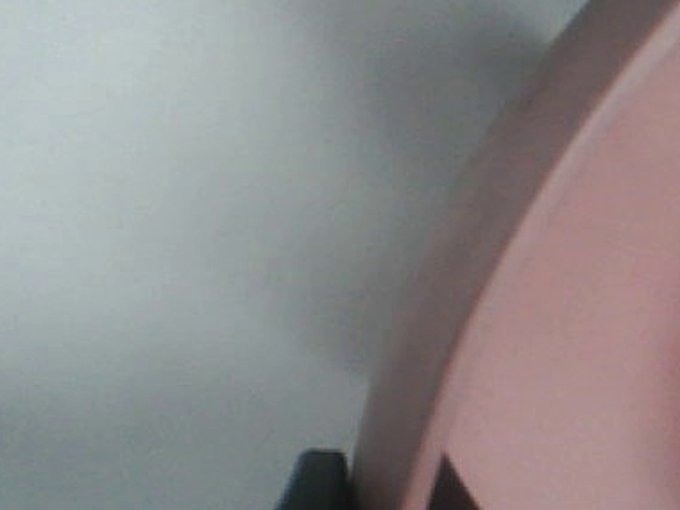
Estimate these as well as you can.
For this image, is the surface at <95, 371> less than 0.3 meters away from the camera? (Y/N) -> Y
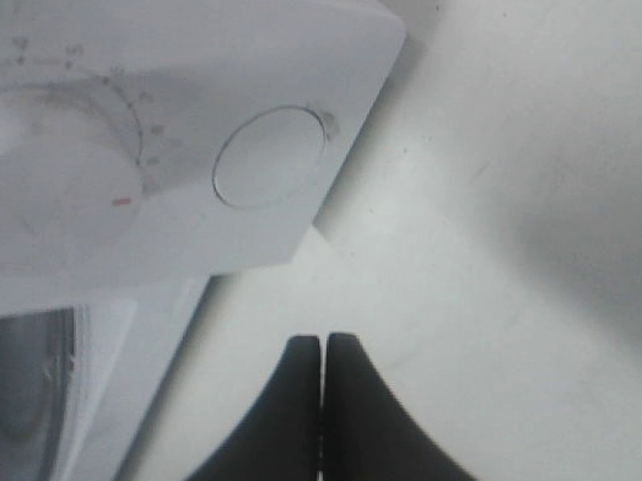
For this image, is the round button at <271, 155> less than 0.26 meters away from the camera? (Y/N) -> Y
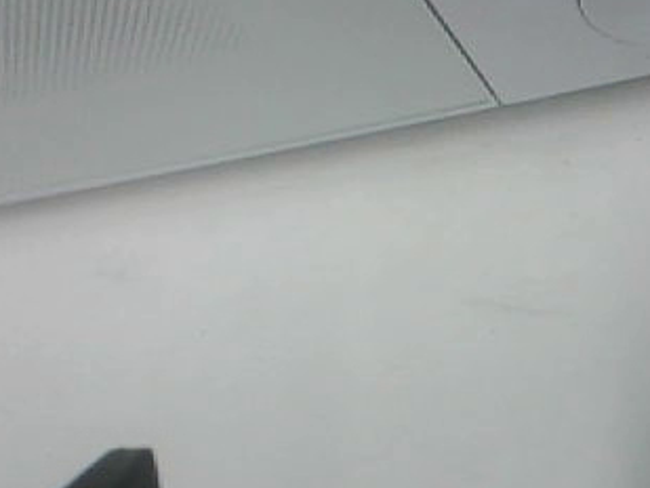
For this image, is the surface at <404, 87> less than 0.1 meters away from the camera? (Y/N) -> N
